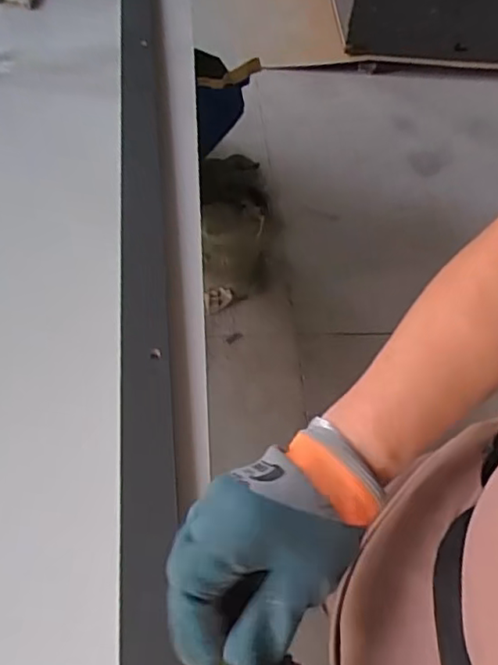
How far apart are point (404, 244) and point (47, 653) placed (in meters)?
1.606

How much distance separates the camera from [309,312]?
1.633 metres

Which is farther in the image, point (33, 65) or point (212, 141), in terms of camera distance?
point (212, 141)

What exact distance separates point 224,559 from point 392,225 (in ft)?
6.019

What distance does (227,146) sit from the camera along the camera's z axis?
1.781 m

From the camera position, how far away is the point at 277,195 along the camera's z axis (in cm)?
163.1

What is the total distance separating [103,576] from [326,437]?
561 mm

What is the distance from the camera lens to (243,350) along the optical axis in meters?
1.528

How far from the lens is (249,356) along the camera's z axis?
152.7 centimetres

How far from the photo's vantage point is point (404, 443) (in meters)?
0.354

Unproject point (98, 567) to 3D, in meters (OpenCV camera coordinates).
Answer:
(-0.197, 0.309, 0.809)

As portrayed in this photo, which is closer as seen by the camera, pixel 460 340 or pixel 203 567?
pixel 203 567

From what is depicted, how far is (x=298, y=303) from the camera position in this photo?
1.629 meters

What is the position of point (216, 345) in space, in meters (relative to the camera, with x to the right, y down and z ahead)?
(-0.083, 0.033, 1.576)

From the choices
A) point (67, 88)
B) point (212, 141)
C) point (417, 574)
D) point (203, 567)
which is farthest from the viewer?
point (212, 141)

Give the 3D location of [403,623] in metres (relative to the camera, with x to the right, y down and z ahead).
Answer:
(0.087, 0.163, 0.346)

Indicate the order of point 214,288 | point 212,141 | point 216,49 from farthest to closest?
1. point 216,49
2. point 214,288
3. point 212,141

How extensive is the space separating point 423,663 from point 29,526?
25.08 inches

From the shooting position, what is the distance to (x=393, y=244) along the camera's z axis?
6.478 feet

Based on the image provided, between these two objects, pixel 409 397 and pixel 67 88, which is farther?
pixel 67 88

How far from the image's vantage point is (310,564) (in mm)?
316

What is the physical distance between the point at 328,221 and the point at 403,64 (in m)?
1.027

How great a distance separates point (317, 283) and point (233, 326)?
0.261 metres
